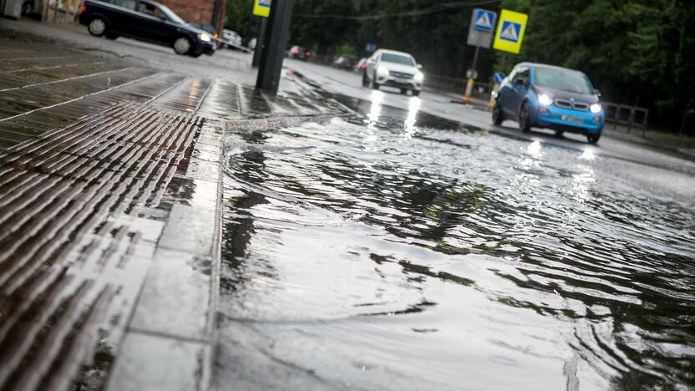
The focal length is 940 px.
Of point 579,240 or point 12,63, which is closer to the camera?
point 579,240

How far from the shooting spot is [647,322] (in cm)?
438

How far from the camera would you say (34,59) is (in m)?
12.5

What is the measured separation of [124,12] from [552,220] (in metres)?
26.4

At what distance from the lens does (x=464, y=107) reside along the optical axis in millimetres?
34688

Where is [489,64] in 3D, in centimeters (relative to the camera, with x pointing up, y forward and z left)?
(1080, 7756, -1176)

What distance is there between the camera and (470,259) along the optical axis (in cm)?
515

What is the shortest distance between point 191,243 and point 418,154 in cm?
727

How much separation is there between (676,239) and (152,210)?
4566 millimetres

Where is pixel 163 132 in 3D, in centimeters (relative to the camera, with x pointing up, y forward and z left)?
(50, 738, 145)

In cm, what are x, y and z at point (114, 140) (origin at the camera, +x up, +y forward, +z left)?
(37, 634, 158)

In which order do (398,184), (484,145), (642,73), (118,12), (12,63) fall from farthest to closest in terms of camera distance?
(642,73) → (118,12) → (484,145) → (12,63) → (398,184)

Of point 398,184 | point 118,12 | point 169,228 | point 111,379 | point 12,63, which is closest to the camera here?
point 111,379

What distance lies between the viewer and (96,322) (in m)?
2.73

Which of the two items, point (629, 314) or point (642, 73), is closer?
point (629, 314)

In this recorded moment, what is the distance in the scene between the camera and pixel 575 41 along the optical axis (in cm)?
5009

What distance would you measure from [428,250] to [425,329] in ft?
4.92

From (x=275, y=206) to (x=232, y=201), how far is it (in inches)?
10.4

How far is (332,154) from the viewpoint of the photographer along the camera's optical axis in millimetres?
9328

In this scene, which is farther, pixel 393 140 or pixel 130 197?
pixel 393 140

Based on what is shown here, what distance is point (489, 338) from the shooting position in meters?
3.74

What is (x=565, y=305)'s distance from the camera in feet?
14.6

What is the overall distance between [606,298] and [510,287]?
496mm
